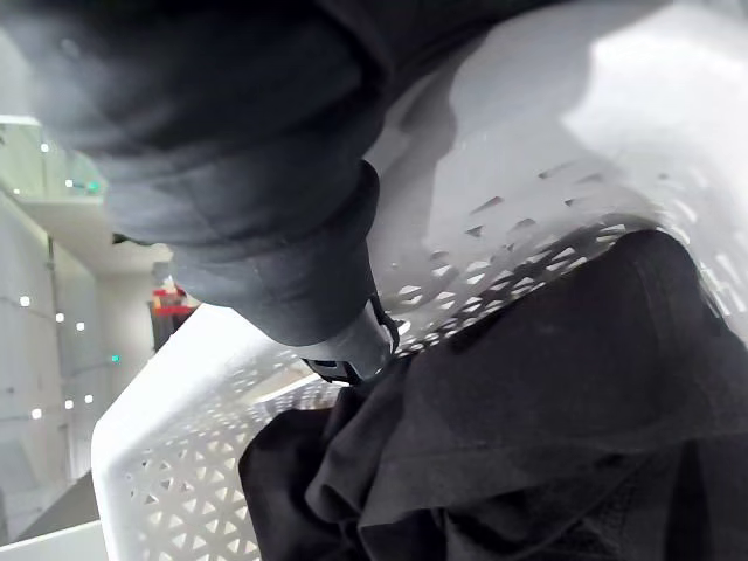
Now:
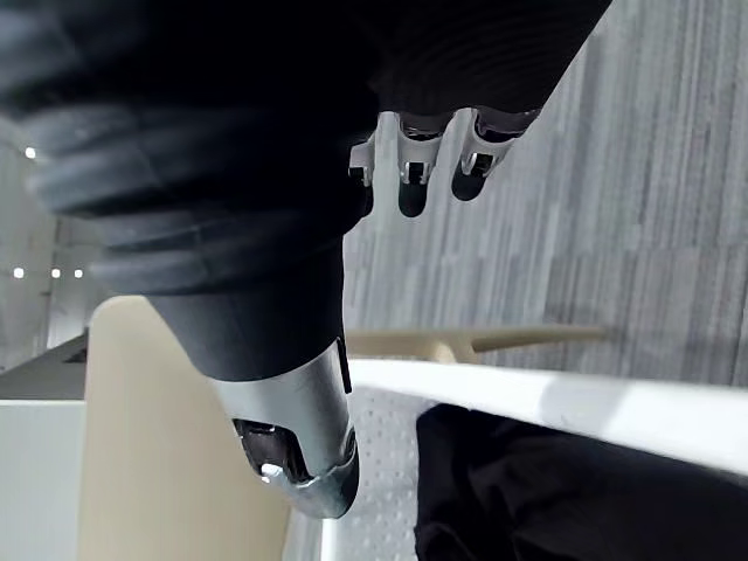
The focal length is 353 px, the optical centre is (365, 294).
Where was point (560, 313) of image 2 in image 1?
hidden
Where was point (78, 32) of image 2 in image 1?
on the gripper
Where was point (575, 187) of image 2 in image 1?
hidden
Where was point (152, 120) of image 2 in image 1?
on the gripper
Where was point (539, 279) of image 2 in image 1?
hidden
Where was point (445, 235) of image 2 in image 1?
hidden
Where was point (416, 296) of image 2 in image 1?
hidden
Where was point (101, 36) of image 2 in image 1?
on the gripper
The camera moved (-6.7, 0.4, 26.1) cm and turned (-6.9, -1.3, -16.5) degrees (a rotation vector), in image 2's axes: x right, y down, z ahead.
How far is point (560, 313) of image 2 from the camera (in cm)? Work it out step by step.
Same point in image 1: hidden, so can't triangulate
Depth ≈ 70.2 cm
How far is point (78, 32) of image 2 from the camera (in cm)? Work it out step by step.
Same point in image 1: it moves with the camera, so can't triangulate
Depth ≈ 3.9 cm
